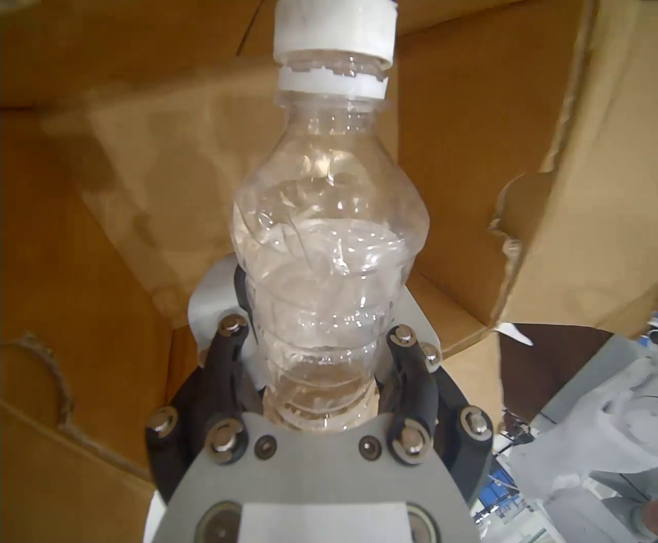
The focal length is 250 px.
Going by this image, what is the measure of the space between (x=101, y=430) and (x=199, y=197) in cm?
18.1

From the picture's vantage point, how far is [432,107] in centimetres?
20.6

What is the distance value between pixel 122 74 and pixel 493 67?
24.1 cm

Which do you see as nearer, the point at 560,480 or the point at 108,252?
the point at 108,252

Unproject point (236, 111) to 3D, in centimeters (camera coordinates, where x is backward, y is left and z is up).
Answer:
(-19.4, 6.9, 13.2)

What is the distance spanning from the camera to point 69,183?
0.559 ft

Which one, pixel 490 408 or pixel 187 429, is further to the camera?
pixel 490 408

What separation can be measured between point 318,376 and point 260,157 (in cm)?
19.9

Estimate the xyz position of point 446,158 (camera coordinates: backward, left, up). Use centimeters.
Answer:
(-21.1, -11.0, 10.1)

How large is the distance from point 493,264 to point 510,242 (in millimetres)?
25

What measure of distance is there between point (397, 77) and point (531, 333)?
2.756ft

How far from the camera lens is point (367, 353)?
9.2cm

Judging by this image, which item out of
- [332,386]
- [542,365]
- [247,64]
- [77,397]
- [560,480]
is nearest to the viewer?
[332,386]

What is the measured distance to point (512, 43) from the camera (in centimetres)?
13.2

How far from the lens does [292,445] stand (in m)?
0.062

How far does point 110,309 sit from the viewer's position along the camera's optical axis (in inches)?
6.87

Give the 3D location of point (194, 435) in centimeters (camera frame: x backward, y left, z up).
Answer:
(-6.6, 3.6, -4.5)

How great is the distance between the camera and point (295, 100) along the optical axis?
0.067 m

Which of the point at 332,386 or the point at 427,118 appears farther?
the point at 427,118

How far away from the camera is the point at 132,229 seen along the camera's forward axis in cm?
20.8

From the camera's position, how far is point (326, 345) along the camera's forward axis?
86 mm

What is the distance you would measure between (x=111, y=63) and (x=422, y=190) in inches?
10.24

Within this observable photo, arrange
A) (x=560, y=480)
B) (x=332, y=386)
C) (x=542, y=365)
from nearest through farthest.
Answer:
1. (x=332, y=386)
2. (x=560, y=480)
3. (x=542, y=365)
